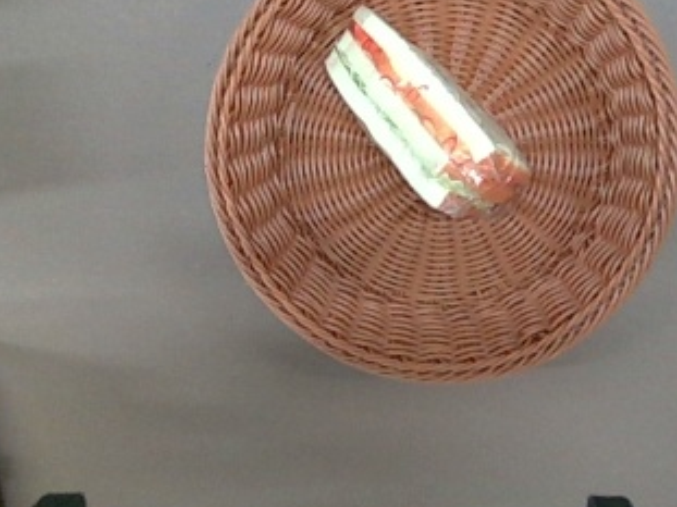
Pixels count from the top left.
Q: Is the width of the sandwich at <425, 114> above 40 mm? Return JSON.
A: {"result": true}
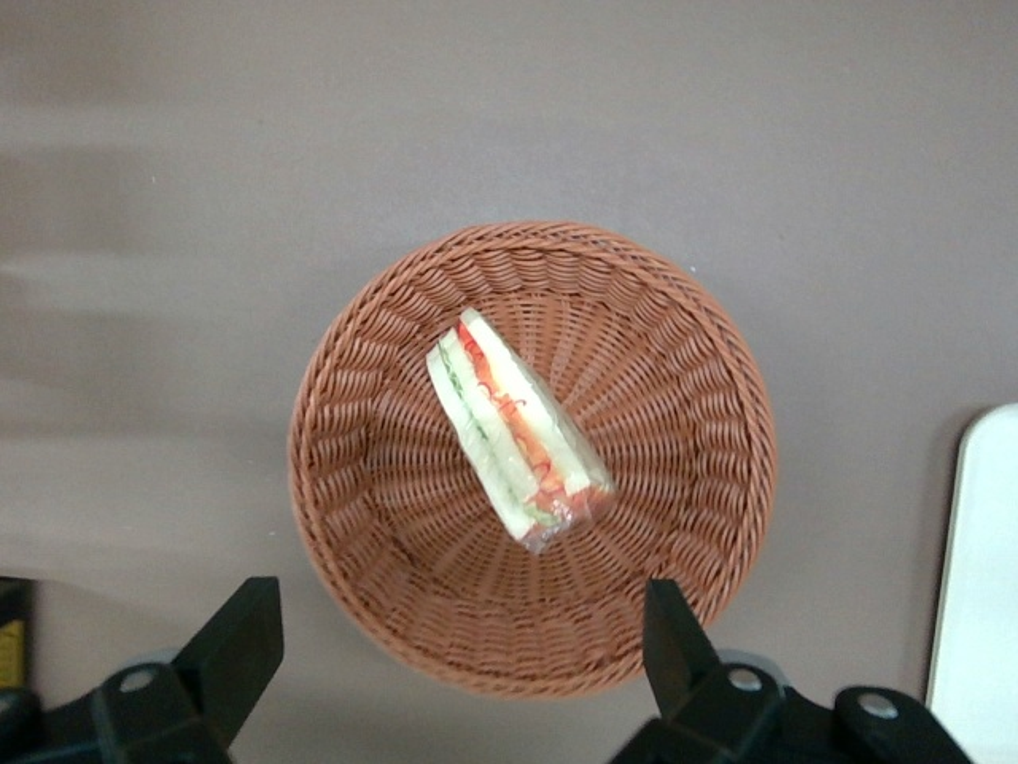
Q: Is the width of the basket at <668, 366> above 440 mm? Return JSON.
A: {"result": false}
